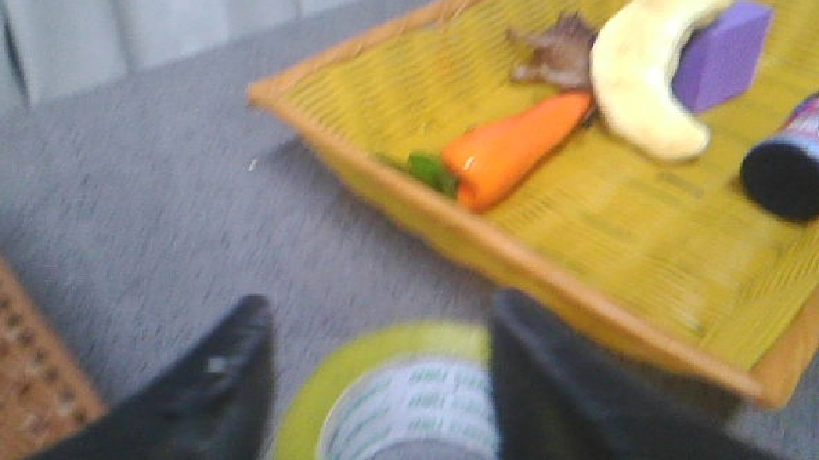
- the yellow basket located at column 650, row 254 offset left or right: 6 in right.
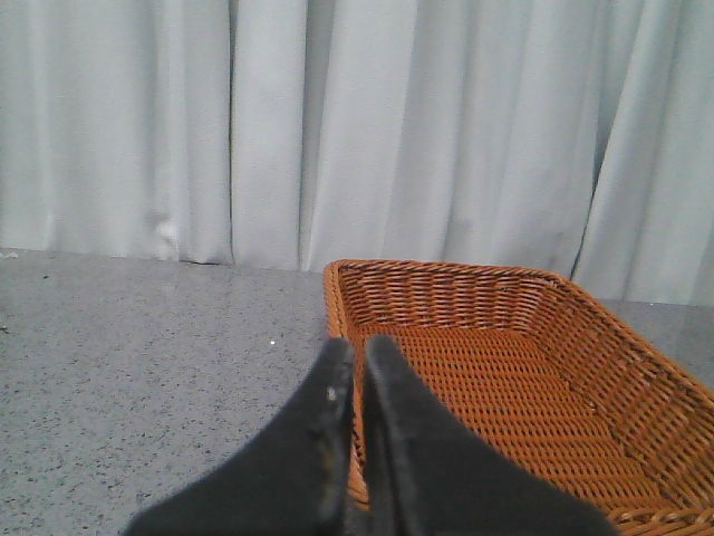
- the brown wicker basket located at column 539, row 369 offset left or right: 6 in right.
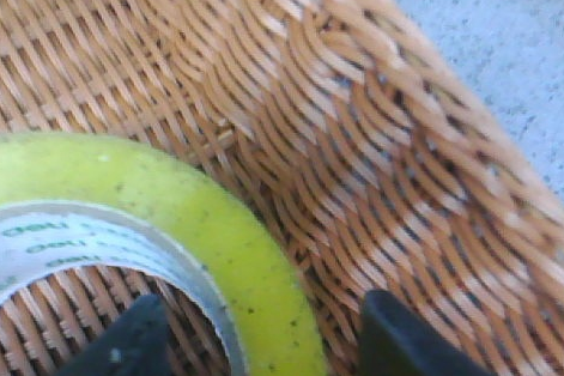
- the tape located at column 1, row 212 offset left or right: 2 in left.
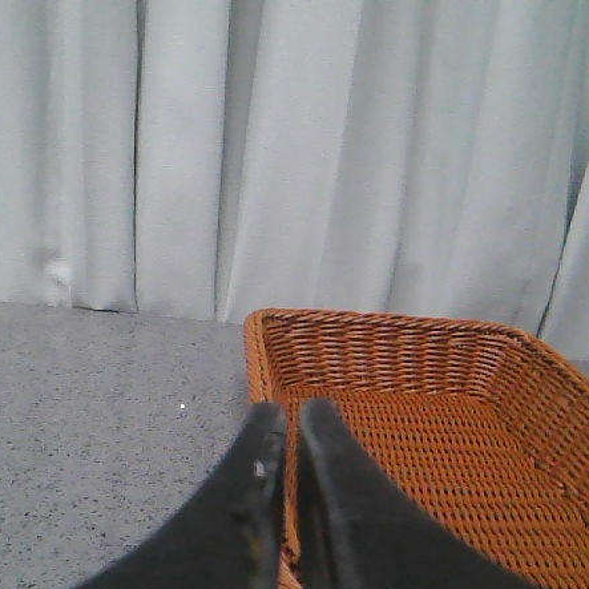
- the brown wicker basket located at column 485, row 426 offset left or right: 6 in right.
